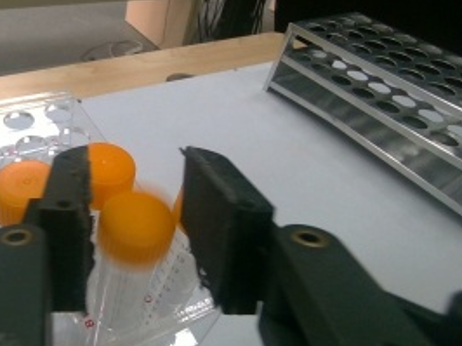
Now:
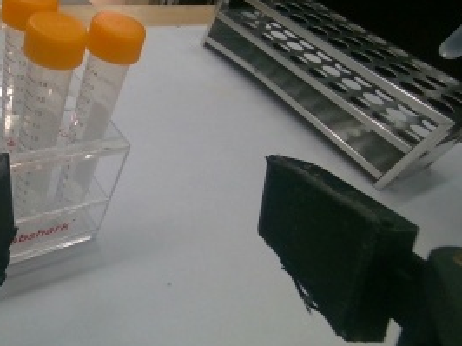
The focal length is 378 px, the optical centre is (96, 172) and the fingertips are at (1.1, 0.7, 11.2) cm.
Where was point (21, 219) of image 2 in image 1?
out of view
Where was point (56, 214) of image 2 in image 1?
out of view
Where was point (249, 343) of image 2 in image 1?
out of view
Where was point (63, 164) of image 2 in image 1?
out of view
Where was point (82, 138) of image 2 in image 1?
[167, 301]
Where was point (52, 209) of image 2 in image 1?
out of view
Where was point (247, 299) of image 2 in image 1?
out of view
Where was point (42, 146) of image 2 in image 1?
[123, 325]
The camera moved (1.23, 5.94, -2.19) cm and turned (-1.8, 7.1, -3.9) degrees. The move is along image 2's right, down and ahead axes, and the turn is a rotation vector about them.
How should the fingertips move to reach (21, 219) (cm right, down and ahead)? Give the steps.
Same point in image 1: out of view, so can't triangulate
Depth: about 17.2 cm
Right of the camera = (x - centre x) * depth / focal length = (21 - 96) * 17.2 / 378 = -3.4 cm
Down from the camera = (y - centre y) * depth / focal length = (219 - 172) * 17.2 / 378 = 2.1 cm
From the fingertips = (right, down, depth) - fingertips = (-3.4, 2.1, 17.2) - (1.1, 0.7, 11.2) = (-4.5, 1.4, 6.0) cm
Would closing now pinch that exact spot? no
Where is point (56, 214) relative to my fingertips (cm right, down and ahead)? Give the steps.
Same point in image 1: out of view, so can't triangulate
Depth: about 18.0 cm
Right of the camera = (x - centre x) * depth / focal length = (56 - 96) * 18.0 / 378 = -1.9 cm
Down from the camera = (y - centre y) * depth / focal length = (214 - 172) * 18.0 / 378 = 2.0 cm
From the fingertips = (right, down, depth) - fingertips = (-1.9, 2.0, 18.0) - (1.1, 0.7, 11.2) = (-3.0, 1.3, 6.8) cm
Would closing now pinch that exact spot? no
